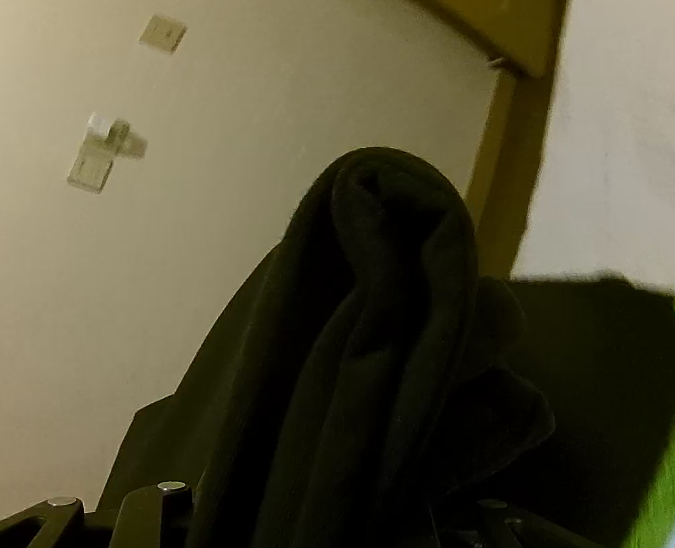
<question>Distance from camera: which is greater, the surface at column 116, row 425 or the surface at column 653, row 255? Answer in a sentence.</question>
<answer>Ranking the surface at column 116, row 425 and the surface at column 653, row 255 by depth, the farther comes out as the surface at column 116, row 425.</answer>
<question>Please report the distance between the lens and the surface at column 53, row 232. Round it. Answer in a sentence.</question>
<answer>The depth of the surface at column 53, row 232 is 100cm.</answer>
<question>Estimate the distance from the camera to the surface at column 73, row 430. Round it. Answer in a sentence.</question>
<answer>The surface at column 73, row 430 has a depth from the camera of 102cm.</answer>
<question>Is the surface at column 354, row 135 less than 82cm from the camera?</question>
<answer>No.</answer>
<question>What's the difference between how far the surface at column 508, row 228 is and how far the surface at column 666, row 156 is from the camera? Round it. Answer in a sentence.</question>
<answer>Taking the surface at column 666, row 156 as the reference, the surface at column 508, row 228 is farther away by 106cm.</answer>
<question>dist the surface at column 508, row 228 to the surface at column 653, row 255? Round it. Answer in a sentence.</question>
<answer>Between the surface at column 508, row 228 and the surface at column 653, row 255, the distance is 111cm.</answer>
